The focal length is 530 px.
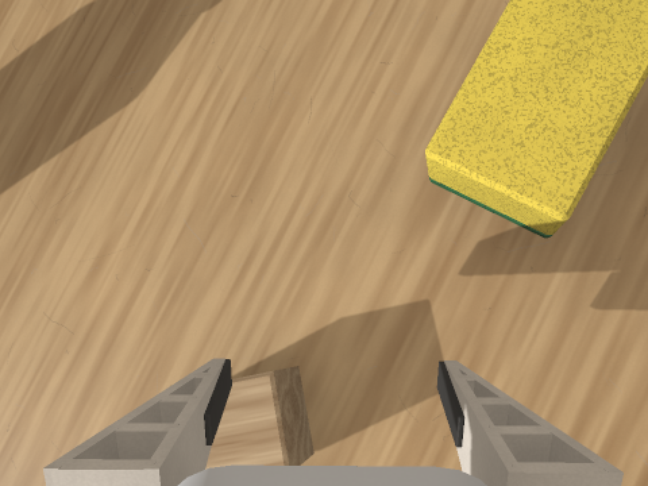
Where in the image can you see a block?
(263, 423)

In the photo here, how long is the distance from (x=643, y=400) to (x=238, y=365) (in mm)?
169

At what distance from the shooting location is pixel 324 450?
0.230 metres

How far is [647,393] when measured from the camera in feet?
0.672

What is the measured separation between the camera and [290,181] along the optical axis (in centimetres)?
25.5

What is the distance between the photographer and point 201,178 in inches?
10.47

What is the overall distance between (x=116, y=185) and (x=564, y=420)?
23.5 cm

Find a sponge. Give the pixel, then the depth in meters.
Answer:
(546, 104), 0.195 meters

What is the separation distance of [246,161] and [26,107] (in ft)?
0.446

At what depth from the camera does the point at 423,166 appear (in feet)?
0.790

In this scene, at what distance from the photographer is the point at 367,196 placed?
0.244m

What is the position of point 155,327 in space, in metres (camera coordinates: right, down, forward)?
(-0.081, 0.040, 0.258)

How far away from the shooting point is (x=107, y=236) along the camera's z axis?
0.273 metres

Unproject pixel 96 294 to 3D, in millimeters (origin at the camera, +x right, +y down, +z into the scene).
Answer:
(-113, 26, 269)

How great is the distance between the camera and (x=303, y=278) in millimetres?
245
